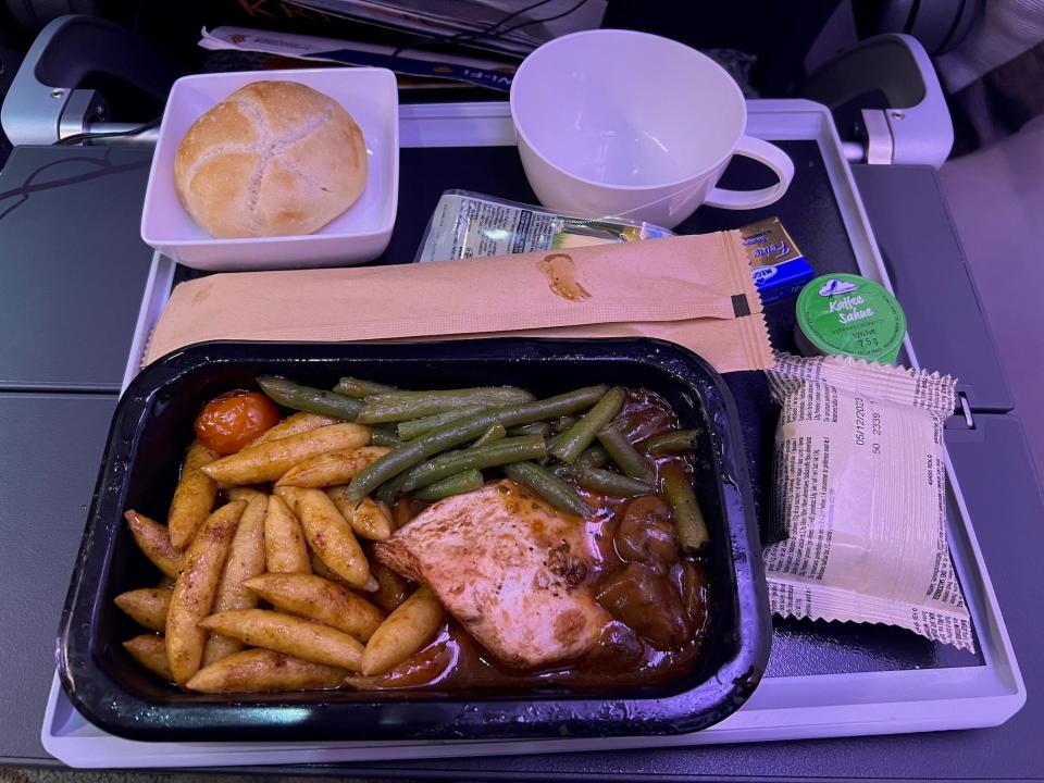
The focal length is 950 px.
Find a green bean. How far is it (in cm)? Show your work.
Position in the image: (467, 434)
Endpoints: (349, 484), (604, 386)
Apparent size = sqrt((604 - 349)**2 + (484 - 386)**2) = 273 px
Physical size ~ 8.1 cm
Distance = focal length * physical size / apparent size = 950 * 8.1 / 273 = 28.2 cm
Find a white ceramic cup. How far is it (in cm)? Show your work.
Position in the image: (633, 129)
Endpoints: (511, 95), (792, 171)
Apparent size = sqrt((792 - 511)**2 + (171 - 95)**2) = 291 px
Physical size ~ 10.9 cm
Distance = focal length * physical size / apparent size = 950 * 10.9 / 291 = 35.6 cm
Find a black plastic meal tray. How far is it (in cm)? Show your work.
Position in the image: (407, 713)
Endpoints: (81, 561), (755, 539)
Apparent size = sqrt((755 - 81)**2 + (561 - 539)**2) = 674 px
Physical size ~ 18.3 cm
Distance = focal length * physical size / apparent size = 950 * 18.3 / 674 = 25.8 cm
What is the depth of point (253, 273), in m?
0.318
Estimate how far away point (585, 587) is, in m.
0.277
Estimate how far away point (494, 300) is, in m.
0.306
